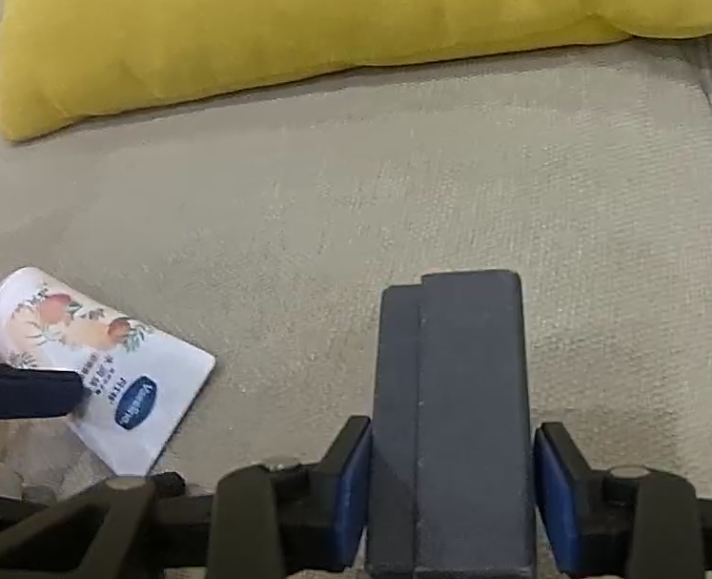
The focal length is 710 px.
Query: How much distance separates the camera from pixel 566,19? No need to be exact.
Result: ~29 centimetres.
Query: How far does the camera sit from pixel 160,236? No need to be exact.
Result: ~32 centimetres.
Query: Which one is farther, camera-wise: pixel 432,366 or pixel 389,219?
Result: Pixel 389,219.
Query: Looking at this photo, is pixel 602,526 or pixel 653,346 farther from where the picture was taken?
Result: Pixel 653,346.
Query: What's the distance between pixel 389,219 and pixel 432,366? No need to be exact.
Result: ~16 centimetres.
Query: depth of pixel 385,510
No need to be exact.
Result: ~11 centimetres.
